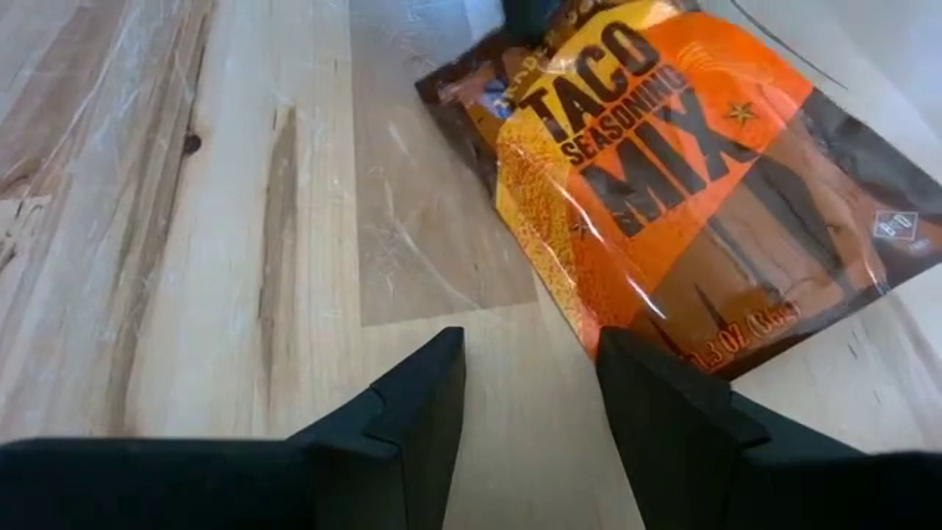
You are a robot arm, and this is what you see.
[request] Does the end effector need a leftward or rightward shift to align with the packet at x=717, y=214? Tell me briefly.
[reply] I'm going with right.
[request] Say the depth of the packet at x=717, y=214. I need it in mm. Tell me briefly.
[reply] Roughly 99mm.
